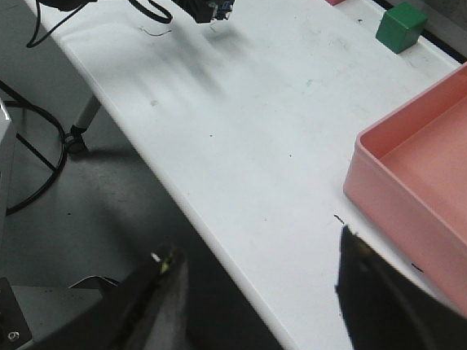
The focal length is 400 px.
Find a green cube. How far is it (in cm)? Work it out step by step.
Location: (400, 28)
Endpoints: (383, 15), (417, 38)
Span in the image = sqrt((417 - 383)^2 + (38 - 15)^2) = 41 px
Physical span ≈ 6.5 cm
Distance = focal length * physical span / span in the image = 400 * 6.5 / 41 = 63.4 cm
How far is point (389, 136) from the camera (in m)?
0.472
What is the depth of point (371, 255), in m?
0.097
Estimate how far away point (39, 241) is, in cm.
116.9
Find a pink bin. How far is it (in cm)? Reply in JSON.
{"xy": [431, 176], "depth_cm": 50.1}
